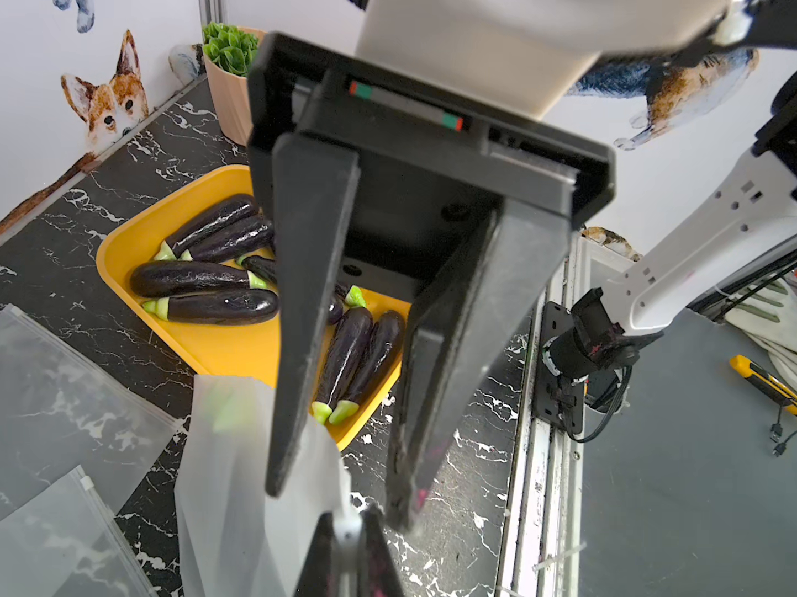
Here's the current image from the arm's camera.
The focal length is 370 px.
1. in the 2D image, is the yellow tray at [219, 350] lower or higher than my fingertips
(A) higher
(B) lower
(A) higher
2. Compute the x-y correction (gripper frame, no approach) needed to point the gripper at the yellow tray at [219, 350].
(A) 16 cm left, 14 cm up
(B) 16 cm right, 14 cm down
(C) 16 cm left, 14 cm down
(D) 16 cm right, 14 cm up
(C) 16 cm left, 14 cm down
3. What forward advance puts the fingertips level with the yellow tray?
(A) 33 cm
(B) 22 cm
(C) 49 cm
(A) 33 cm
